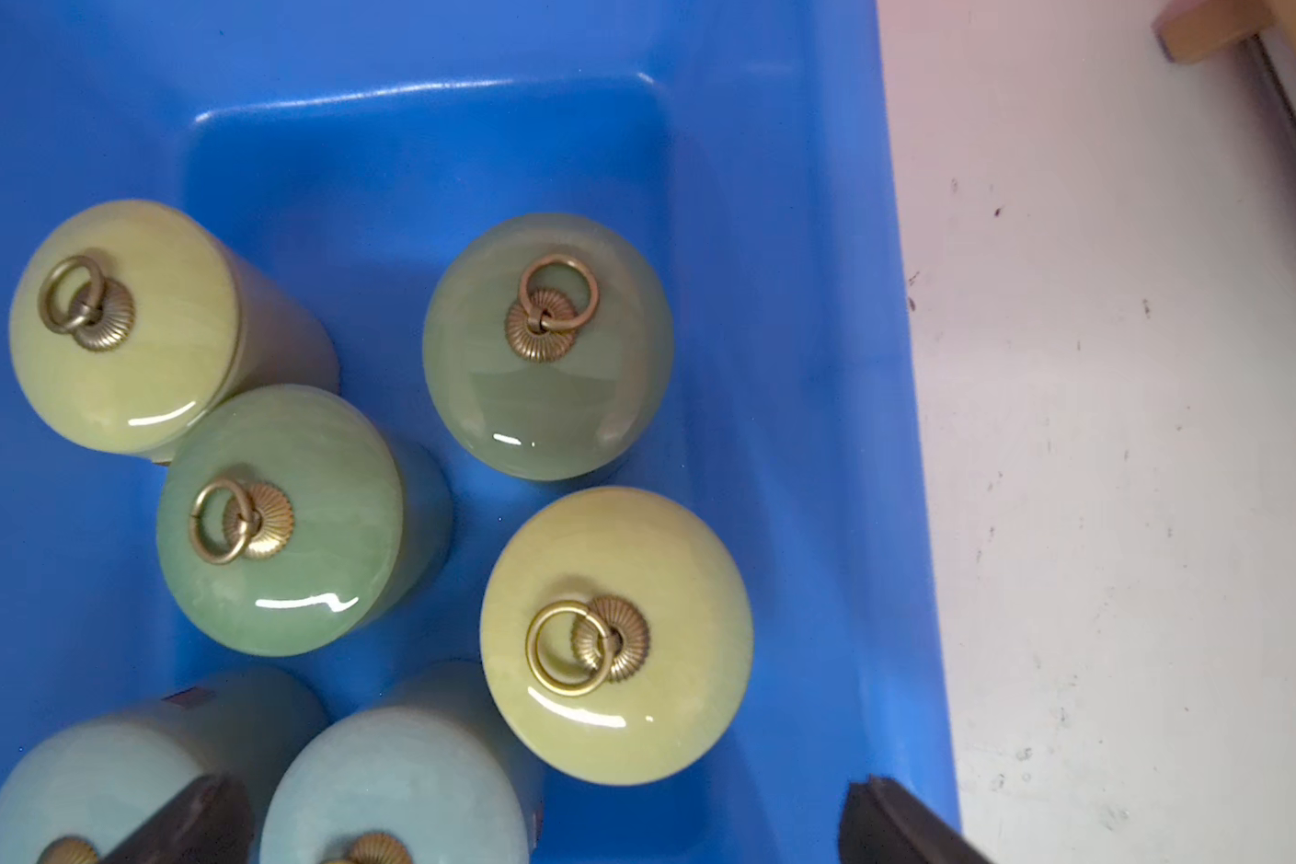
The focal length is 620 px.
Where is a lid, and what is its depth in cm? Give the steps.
Location: (619, 565)
Opposite edges: (481, 635), (752, 635)
Apparent size = 752 - 481 = 271 px
Actual size ≈ 8.0 cm
Depth = focal length × actual size / apparent size = 620 × 8.0 / 271 = 18.3 cm
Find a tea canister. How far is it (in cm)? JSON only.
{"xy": [147, 323], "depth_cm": 20.1}
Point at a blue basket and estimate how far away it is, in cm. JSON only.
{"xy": [368, 82], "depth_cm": 30.2}
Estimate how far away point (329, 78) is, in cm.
30.1
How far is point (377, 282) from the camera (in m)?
0.294
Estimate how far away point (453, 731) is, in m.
0.188
